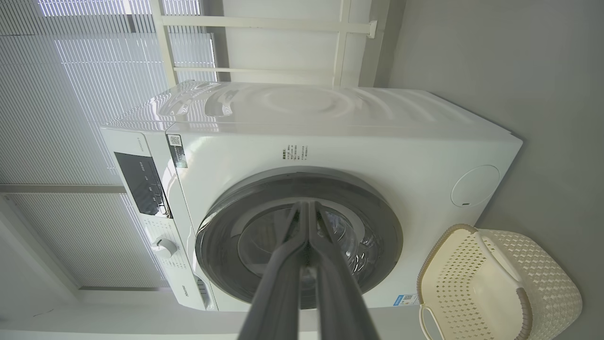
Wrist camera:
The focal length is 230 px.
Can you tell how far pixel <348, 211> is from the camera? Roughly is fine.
Roughly 45 cm.
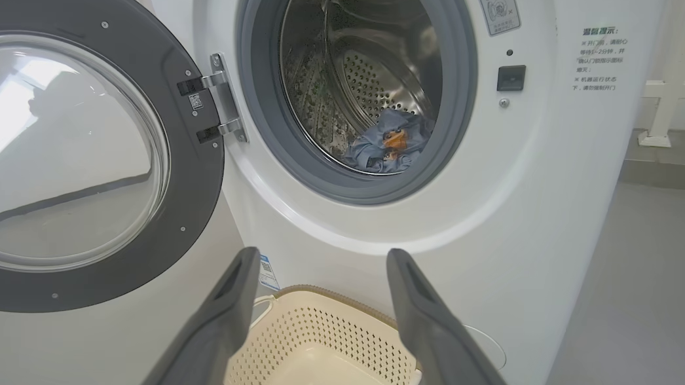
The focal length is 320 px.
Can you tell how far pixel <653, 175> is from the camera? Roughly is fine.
Roughly 85 cm.
